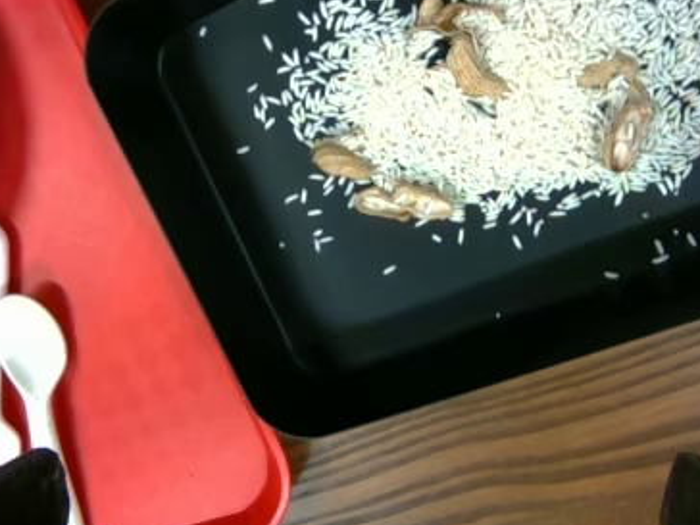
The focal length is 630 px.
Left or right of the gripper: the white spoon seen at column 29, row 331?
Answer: left
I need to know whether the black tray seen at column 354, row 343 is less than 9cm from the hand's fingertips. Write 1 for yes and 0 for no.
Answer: 0
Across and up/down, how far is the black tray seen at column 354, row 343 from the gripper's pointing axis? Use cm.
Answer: left: 0.5cm; down: 8.5cm
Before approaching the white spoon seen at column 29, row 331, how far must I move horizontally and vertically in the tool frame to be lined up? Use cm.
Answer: left: 16.2cm; down: 8.8cm
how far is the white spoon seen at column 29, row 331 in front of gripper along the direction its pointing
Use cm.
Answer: ~18.4cm
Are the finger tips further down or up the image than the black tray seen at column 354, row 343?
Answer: down
